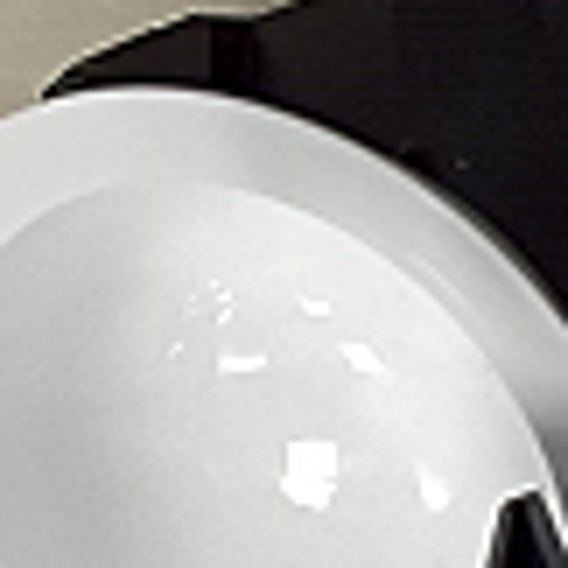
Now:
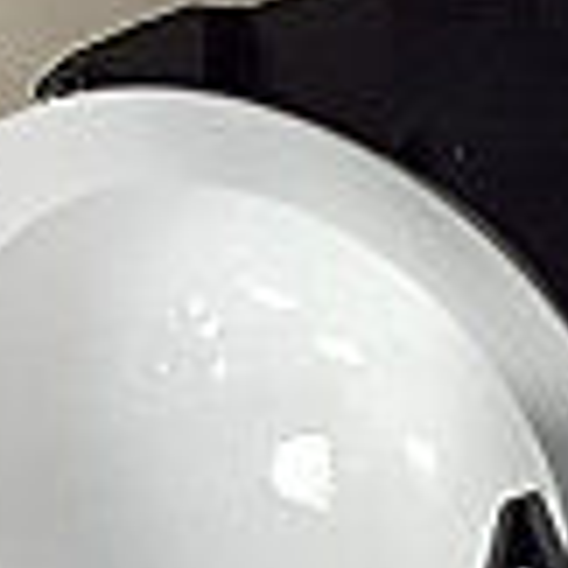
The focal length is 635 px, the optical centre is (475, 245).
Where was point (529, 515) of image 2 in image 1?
on the gripper
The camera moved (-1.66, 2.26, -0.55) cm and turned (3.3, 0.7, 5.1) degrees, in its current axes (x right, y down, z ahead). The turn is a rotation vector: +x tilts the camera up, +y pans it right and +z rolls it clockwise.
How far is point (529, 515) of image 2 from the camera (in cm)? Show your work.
In image 1: it moves with the camera, so can't triangulate
Estimated depth: about 12.9 cm
